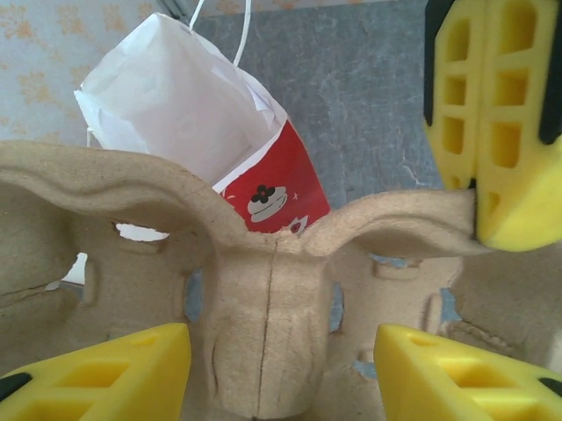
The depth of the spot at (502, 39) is 8 cm.
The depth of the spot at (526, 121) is 7 cm.
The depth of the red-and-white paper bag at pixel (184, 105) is 45 cm.
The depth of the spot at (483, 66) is 8 cm.
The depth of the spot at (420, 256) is 11 cm.
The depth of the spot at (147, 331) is 8 cm.
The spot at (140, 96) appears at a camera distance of 39 cm.
